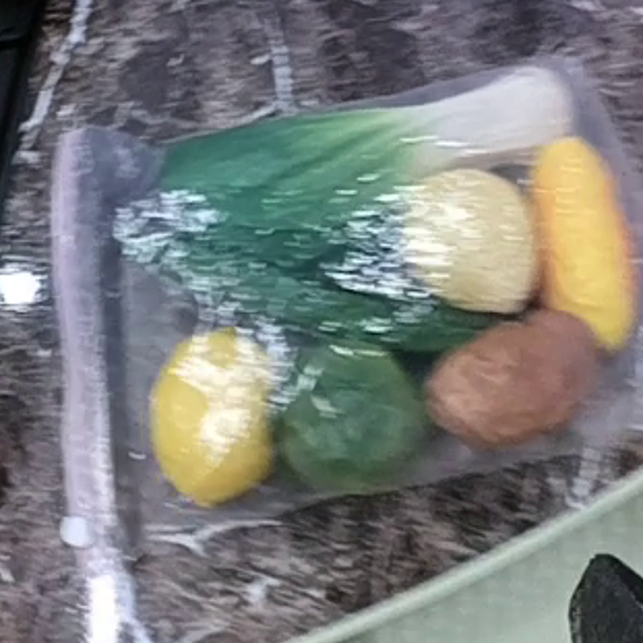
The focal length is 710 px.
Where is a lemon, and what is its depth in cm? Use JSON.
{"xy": [216, 383], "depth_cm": 32.1}
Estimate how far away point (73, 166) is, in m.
0.459
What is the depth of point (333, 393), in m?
0.310
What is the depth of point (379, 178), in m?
0.365
